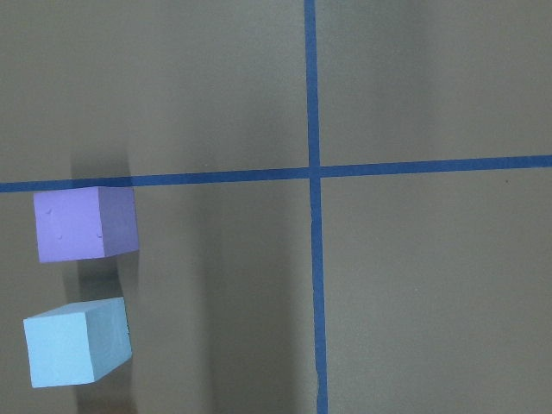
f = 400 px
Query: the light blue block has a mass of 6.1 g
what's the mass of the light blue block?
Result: 6.1 g
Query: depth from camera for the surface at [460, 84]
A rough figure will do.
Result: 14 inches
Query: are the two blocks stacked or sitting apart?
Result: they're sitting apart, with a gap between them.
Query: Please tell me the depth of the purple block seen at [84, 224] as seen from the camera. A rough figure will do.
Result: 13 inches
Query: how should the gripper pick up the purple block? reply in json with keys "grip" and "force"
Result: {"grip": "close the jaws on two opposite sides", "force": "gentle but firm"}
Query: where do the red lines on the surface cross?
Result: the lines are blue, not red, and they cross near the middle
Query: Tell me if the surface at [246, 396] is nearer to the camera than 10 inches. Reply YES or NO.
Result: NO
